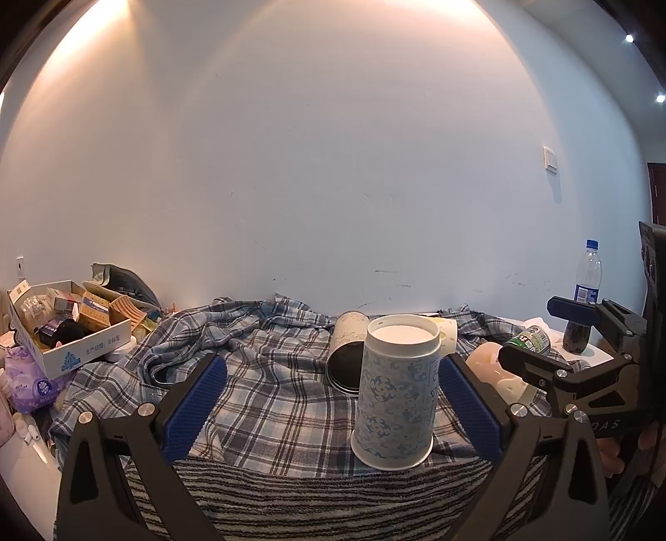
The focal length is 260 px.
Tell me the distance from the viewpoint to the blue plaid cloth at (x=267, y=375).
It's about 352 mm away.
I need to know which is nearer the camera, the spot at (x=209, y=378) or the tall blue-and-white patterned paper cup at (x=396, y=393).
Looks like the spot at (x=209, y=378).
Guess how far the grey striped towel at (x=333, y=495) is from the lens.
The depth is 141 mm.
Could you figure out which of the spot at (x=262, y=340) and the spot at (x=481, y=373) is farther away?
The spot at (x=262, y=340) is the more distant one.
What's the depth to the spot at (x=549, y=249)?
The depth is 691 mm.
